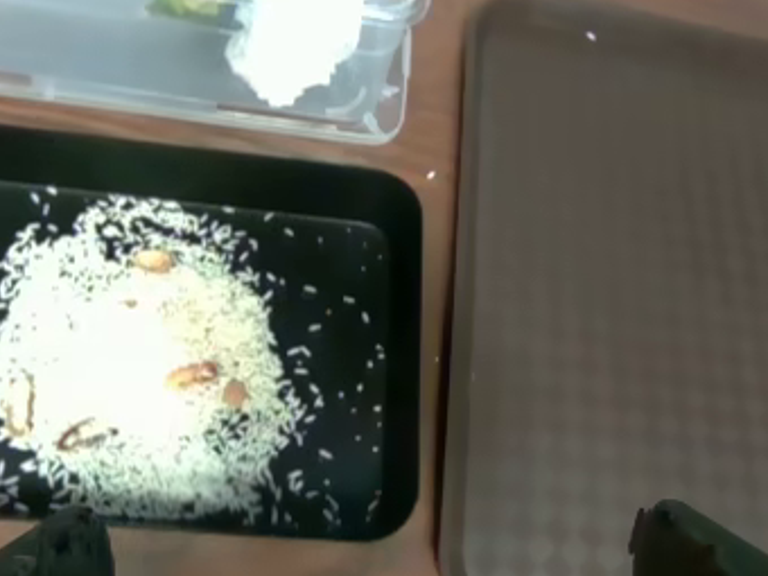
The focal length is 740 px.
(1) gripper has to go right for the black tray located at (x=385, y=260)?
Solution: yes
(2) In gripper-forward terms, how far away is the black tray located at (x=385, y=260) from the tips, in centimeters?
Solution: 30.0 cm
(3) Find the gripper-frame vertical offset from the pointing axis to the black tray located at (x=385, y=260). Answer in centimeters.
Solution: down 9.5 cm
